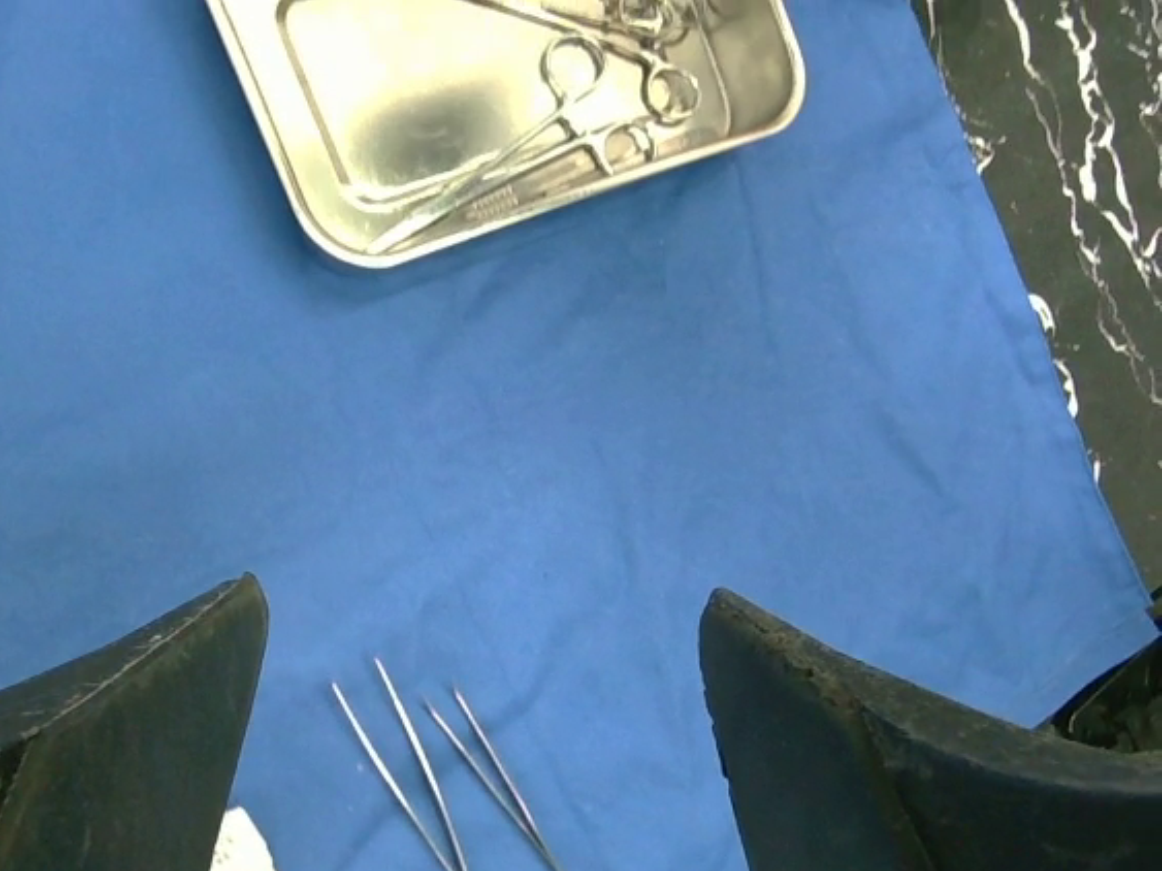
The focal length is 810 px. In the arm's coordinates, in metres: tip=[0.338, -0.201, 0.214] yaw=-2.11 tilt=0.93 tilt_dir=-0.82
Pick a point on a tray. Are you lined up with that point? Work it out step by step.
Tray: pixel (403, 110)
Spot straight below the gripper: (320, 550)
Offset right in the picture ≈ 0.034 m
Offset up in the picture ≈ 0.188 m
Picture right, in the arm's axes = (cos(yaw), sin(yaw)) = (cos(-2.11), sin(-2.11)) = (-0.513, -0.858)
Picture up, in the arm's axes = (-sin(yaw), cos(yaw)) = (0.858, -0.513)
Move = offset right · picture right + offset up · picture up = 0.034 · (-0.513, -0.858) + 0.188 · (0.858, -0.513) = (0.144, -0.126) m
Target = tip + move = (0.338, -0.201) + (0.144, -0.126) = (0.482, -0.327) m
Distance to move = √(0.144² + (-0.126)²) = 0.191 m
Lined up (within 0.02 m)? 0.191 ≥ 0.02, so no
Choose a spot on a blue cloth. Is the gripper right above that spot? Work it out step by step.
Blue cloth: pixel (756, 370)
Spot straight below the gripper: (320, 550)
Offset right in the picture ≈ 0.211 m
Offset up in the picture ≈ 0.085 m
Picture right, in the arm's axes = (cos(yaw), sin(yaw)) = (cos(-2.11), sin(-2.11)) = (-0.513, -0.858)
Picture up, in the arm's axes = (-sin(yaw), cos(yaw)) = (0.858, -0.513)
Move = offset right · picture right + offset up · picture up = 0.211 · (-0.513, -0.858) + 0.085 · (0.858, -0.513) = (-0.035, -0.225) m
Target = tip + move = (0.338, -0.201) + (-0.035, -0.225) = (0.303, -0.426) m
Distance to move = √((-0.035)² + (-0.225)²) = 0.228 m
Lined up (within 0.02 m)? 0.228 ≥ 0.02, so no
